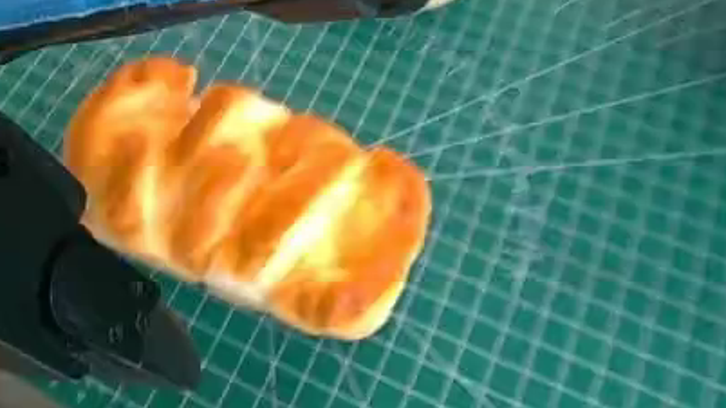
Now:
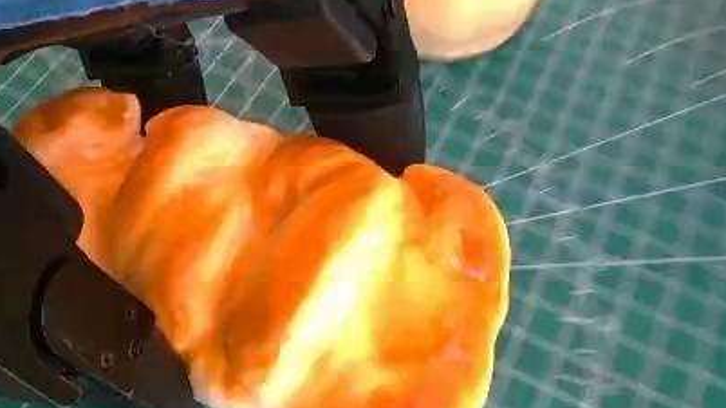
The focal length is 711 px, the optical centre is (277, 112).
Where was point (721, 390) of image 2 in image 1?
[613, 253]
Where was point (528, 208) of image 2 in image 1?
[478, 129]
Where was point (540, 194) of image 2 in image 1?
[489, 117]
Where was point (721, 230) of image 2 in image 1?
[622, 139]
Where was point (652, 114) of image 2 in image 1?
[575, 51]
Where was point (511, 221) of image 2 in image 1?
[465, 140]
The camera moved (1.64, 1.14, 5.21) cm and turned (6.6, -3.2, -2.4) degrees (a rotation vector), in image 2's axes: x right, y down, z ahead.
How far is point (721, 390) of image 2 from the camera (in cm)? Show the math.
Match in image 1: (613, 253)
Lens distortion: small
Corrected for the turn = (613, 253) rotated by (-6.6, 3.2, 2.4) degrees = (666, 362)
Shift in x = 666 - 721 = -55 px
Pixels from centre = 666 - 277 = 389 px
Depth = (focal length * move right - pixels from centre * move ahead) / shift = (711 * 1.64 - 389 * 5.21) / (-55) = (1166.04 - 2026.69) / (-55) = -860.65 / (-55) = 15.6 cm
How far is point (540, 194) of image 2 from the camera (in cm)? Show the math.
Match in image 1: (489, 117)
Lens distortion: small
Corrected for the turn = (489, 117) rotated by (-6.6, 3.2, 2.4) degrees = (533, 210)
Shift in y = 210 - 194 = 16 px
Pixels from centre = 210 - 112 = 98 px
Depth = (focal length * move down - pixels from centre * move ahead) / shift = (711 * 1.14 - 98 * 5.21) / 16 = (810.54 - 510.58) / 16 = 299.96 / 16 = 18.7 cm
